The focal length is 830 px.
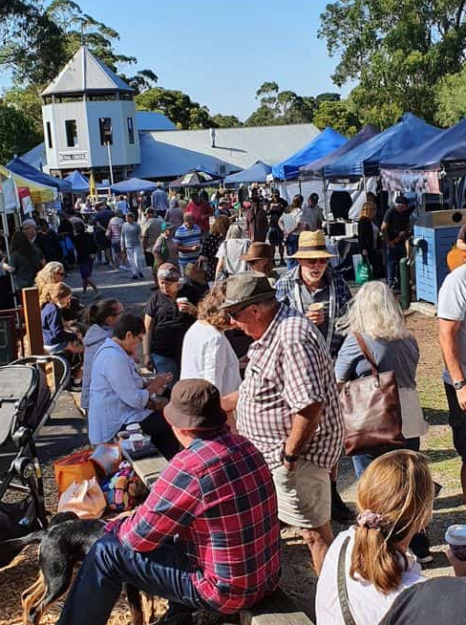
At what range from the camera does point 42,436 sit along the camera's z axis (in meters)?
7.76

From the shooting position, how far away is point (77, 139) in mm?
61042

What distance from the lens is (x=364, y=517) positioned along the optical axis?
2.41 metres

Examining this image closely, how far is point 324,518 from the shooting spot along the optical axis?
13.1 feet

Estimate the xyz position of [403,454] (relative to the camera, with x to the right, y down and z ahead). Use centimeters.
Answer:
(52, 43, 252)

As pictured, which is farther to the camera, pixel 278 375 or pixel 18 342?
pixel 18 342

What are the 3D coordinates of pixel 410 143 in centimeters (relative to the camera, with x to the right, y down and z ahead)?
(311, -296, 1434)

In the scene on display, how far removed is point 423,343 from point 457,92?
3216 centimetres

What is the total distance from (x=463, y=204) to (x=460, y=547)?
1186 cm

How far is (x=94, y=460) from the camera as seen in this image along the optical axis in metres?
5.06

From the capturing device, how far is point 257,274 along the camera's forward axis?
399cm

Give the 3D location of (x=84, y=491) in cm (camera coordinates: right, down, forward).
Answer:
(-84, 102, 481)

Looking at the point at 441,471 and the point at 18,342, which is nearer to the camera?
the point at 441,471

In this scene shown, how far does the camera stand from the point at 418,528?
96.8 inches

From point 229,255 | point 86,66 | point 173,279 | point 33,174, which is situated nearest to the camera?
point 173,279

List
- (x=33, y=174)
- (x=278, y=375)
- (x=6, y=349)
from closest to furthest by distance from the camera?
(x=278, y=375) < (x=6, y=349) < (x=33, y=174)

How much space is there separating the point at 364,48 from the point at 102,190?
1666 cm

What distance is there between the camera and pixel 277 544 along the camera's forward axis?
142 inches

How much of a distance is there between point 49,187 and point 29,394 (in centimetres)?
1930

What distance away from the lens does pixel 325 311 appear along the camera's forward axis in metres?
5.55

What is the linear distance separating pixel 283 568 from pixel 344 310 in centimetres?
192

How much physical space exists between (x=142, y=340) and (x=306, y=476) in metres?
2.70
